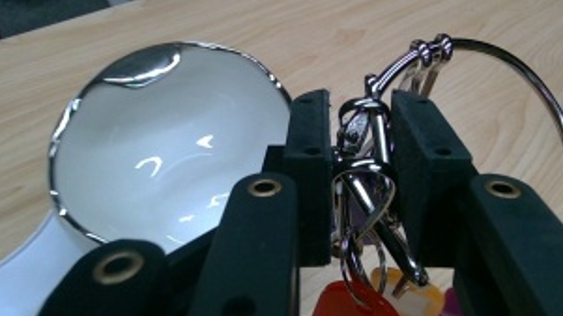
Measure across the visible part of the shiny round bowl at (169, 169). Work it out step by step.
Actual span ~ 12.4 cm
Edge pixels: (85, 234), (235, 50)
Apparent span = sqrt((235 - 85)**2 + (234 - 50)**2) = 237 px
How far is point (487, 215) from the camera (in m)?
0.063
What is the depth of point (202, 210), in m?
0.245
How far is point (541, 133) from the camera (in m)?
0.360
